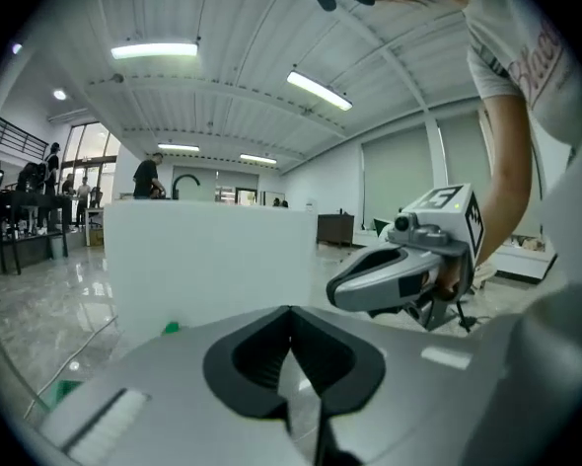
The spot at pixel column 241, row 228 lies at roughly 0.4 metres from the camera.
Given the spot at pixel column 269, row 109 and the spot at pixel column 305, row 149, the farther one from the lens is the spot at pixel column 305, row 149.
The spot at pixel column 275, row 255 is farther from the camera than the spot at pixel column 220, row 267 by 0.1 metres.
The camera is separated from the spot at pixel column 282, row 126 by 3.1 metres.
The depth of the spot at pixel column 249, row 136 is 3.5 metres.
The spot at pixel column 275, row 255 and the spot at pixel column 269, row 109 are 3.2 metres apart.
